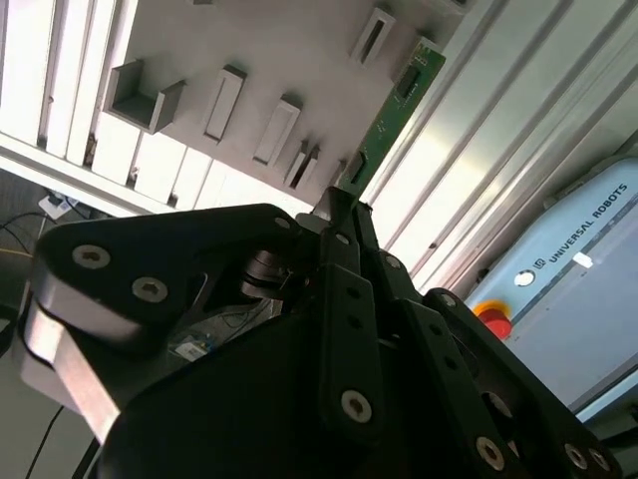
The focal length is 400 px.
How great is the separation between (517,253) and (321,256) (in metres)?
0.281

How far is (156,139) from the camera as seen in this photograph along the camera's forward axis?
33.7cm

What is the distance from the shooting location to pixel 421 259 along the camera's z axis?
0.394 meters

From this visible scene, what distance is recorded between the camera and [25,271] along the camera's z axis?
1.450 metres

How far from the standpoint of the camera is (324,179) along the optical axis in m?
0.340

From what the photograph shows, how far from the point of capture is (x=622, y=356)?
1.305 ft

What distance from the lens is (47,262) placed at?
6.9 cm

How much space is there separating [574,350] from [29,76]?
55.6 cm

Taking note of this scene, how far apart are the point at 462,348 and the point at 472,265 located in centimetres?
30.1

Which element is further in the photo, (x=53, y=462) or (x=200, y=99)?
(x=53, y=462)

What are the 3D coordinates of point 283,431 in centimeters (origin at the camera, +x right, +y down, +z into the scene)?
(-0.5, 3.2, 6.4)

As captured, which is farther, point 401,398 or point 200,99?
point 200,99

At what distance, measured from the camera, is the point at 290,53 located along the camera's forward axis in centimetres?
28.9

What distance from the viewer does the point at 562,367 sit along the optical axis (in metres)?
0.412

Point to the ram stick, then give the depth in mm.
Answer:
(394, 111), 169 mm

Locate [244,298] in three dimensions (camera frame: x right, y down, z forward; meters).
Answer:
(-0.021, 0.018, 0.112)

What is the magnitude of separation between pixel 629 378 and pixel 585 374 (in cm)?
4.0

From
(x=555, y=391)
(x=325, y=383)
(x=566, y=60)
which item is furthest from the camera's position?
(x=555, y=391)
